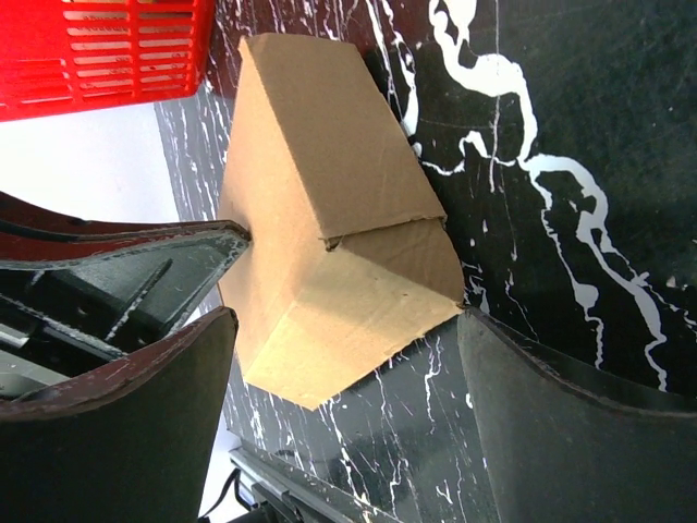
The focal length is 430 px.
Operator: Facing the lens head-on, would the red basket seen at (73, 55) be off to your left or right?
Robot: Right
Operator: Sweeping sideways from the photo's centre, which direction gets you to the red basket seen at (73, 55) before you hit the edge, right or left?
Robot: Left
